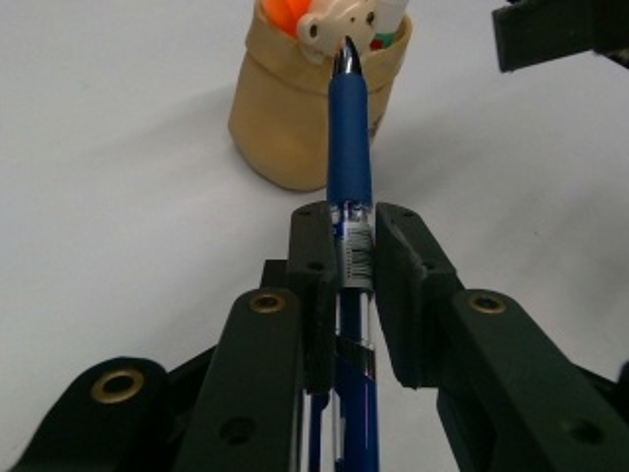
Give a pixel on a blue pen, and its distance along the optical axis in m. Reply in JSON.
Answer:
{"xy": [350, 148], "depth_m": 0.099}

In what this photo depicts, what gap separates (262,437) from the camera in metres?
0.047

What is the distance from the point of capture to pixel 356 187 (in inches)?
3.75

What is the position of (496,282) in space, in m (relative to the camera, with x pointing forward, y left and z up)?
(0.217, -0.094, -0.024)

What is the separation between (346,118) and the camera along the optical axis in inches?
3.99

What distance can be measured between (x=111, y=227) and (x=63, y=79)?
11.4 cm

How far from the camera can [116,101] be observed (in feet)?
0.804

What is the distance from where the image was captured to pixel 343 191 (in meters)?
0.095

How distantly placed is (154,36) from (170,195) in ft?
0.469

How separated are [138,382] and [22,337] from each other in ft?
0.434

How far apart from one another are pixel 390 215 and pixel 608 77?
0.412m

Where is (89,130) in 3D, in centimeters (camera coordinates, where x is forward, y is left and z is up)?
(22.8, 12.0, 5.6)

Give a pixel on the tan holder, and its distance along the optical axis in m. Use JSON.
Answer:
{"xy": [299, 126], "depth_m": 0.196}

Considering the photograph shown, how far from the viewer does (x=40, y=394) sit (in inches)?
5.93

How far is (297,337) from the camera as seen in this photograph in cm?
6.3

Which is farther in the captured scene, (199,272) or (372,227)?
(199,272)

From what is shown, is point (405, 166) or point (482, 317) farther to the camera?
point (405, 166)

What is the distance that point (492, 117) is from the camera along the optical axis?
30.7 centimetres

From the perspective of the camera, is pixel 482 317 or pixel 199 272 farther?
pixel 199 272
